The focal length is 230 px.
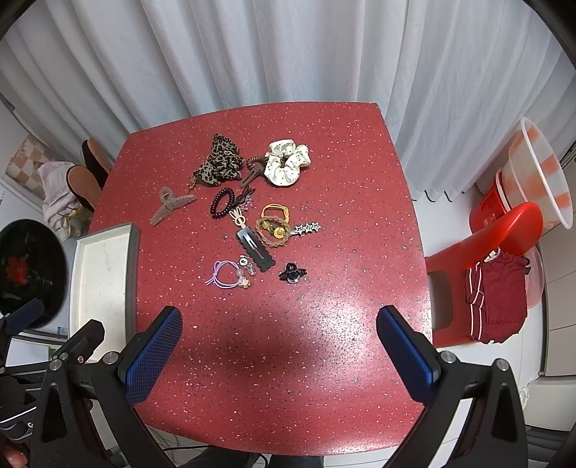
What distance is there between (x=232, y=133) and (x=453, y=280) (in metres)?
0.827

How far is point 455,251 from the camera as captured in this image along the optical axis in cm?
65.9

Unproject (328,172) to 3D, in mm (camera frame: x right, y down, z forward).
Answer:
(79, -119, 436)

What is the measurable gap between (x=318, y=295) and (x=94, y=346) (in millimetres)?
302

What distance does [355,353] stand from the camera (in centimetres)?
30.4

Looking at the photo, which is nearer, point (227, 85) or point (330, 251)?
point (330, 251)

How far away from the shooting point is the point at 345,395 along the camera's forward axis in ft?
0.912

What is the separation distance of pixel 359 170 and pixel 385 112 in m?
0.308

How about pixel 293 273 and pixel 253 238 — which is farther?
pixel 253 238

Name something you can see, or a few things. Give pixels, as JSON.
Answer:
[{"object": "red chair", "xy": [487, 249]}, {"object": "plastic basin", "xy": [539, 171]}]

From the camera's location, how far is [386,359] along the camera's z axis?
0.295 meters

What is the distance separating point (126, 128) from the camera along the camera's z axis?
0.629 m

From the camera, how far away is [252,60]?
1.616 feet

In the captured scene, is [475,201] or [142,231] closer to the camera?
[142,231]

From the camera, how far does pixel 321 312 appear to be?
334mm

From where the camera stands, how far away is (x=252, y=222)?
0.402 m

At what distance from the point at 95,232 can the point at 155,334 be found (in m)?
0.496

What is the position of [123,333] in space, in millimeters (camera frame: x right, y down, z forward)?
(-314, 189, 330)
